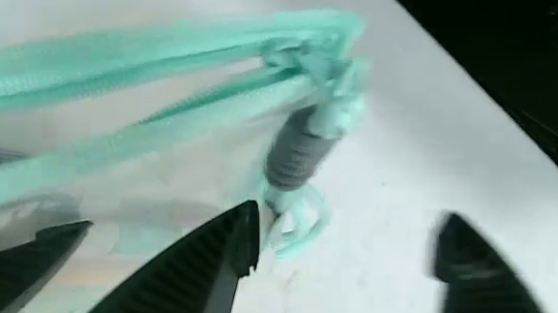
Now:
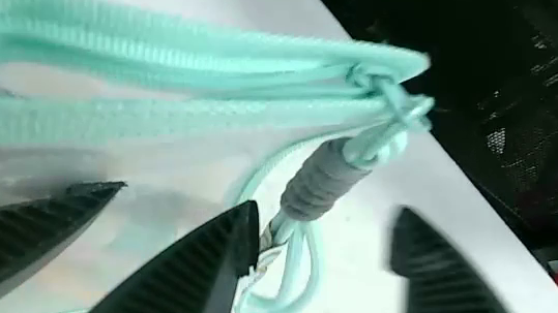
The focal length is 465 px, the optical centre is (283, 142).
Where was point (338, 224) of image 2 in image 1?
[369, 190]
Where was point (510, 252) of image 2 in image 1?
out of view
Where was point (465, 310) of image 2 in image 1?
on the gripper
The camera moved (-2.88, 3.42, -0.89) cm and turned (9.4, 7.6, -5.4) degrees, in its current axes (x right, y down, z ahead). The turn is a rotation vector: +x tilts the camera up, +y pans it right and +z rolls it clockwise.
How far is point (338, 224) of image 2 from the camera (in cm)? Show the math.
Match in image 1: (369, 190)
Lens distortion: small
Without the rotation = (369, 190) rotated by (-9.4, -7.6, 5.4) degrees = (299, 273)
Parallax in y = 273 - 224 = 49 px
Pixels from centre = 273 - 142 = 131 px
Depth = (focal length × move down - pixels from centre × move ahead) / parallax = (465 × 3.42 - 131 × (-0.89)) / 49 = (1590.3 - (-116.59)) / 49 = 1706.89 / 49 = 34.8 cm
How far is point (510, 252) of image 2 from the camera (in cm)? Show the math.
Match in image 1: out of view, so can't triangulate
Estimated depth ≈ 42.3 cm
